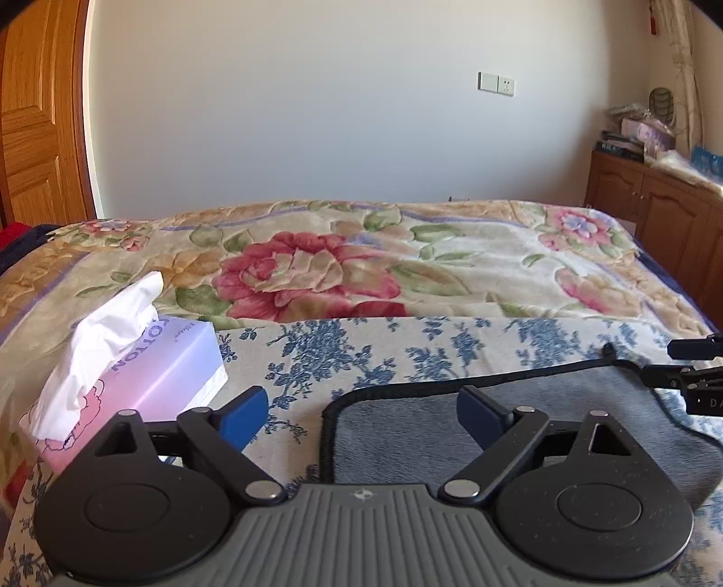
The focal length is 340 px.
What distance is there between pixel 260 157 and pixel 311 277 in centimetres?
107.4

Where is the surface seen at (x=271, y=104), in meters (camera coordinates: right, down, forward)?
(-0.380, -0.847, 1.143)

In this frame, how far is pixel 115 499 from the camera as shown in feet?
0.149

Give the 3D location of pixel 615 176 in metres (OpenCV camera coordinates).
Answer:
(1.155, -0.627, 1.139)

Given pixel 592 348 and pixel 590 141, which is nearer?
pixel 592 348

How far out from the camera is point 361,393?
0.786 feet

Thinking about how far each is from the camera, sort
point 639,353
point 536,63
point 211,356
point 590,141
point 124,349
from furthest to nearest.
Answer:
point 590,141, point 536,63, point 639,353, point 211,356, point 124,349

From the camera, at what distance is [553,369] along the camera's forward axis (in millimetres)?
267

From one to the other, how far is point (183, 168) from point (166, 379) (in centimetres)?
143.7

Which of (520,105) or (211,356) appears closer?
(211,356)

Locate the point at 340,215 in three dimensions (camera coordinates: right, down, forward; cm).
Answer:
(-4.6, -18.5, 62.4)

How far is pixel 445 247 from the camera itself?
55.7cm

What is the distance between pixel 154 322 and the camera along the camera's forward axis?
0.213 m

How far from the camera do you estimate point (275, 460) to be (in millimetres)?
194

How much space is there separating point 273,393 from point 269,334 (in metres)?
0.074

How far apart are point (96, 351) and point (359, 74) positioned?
1.367 metres

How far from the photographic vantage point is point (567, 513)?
47 mm

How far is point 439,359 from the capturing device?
0.287 metres

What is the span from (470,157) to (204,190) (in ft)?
3.884

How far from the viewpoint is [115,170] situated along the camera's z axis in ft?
3.899

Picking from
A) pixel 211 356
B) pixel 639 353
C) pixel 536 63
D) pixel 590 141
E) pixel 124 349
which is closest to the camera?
pixel 124 349

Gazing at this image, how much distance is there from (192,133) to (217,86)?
23.0 cm

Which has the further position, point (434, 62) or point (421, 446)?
point (434, 62)
